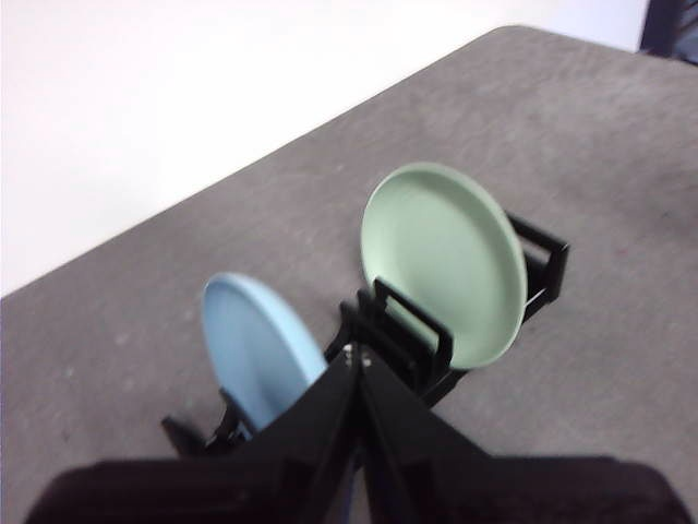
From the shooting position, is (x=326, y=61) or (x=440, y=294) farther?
(x=326, y=61)

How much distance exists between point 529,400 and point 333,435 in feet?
1.403

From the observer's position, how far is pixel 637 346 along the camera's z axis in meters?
0.491

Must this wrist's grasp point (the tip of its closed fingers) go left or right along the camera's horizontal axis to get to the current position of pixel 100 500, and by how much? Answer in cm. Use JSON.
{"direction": "left", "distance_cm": 2.8}

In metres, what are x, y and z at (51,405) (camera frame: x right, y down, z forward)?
(-0.335, 0.156, 0.544)

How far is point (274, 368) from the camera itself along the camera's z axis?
43.0 cm

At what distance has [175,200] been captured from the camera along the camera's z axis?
77.5 centimetres

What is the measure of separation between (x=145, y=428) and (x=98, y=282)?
0.836 feet

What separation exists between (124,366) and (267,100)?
45.6 cm

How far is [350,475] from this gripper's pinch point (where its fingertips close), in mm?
21

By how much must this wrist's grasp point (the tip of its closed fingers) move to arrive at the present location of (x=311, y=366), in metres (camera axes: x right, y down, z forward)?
(-0.031, 0.038, 0.199)

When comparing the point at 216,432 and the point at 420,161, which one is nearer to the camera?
the point at 216,432

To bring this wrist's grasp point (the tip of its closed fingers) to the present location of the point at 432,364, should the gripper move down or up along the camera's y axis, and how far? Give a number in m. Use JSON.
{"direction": "down", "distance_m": 0.061}

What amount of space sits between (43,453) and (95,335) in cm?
14.7

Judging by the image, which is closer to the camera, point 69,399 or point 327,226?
point 69,399

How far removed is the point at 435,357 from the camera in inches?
17.62

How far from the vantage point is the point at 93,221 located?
0.709 meters

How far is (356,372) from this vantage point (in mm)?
113

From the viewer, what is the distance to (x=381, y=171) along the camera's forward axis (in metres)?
0.755

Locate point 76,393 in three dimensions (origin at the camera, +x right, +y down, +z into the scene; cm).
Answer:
(-31.1, 14.5, 55.1)

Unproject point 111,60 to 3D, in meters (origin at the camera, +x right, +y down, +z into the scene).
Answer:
(-0.309, -0.255, 0.627)

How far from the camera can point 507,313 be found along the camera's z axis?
17.05 inches

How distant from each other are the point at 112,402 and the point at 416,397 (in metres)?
0.530

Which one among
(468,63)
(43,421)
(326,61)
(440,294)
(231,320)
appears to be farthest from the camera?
(468,63)

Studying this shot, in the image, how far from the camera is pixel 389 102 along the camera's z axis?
0.901m

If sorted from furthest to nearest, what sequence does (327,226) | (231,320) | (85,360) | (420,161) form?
(420,161), (327,226), (85,360), (231,320)

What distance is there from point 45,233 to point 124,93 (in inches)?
8.58
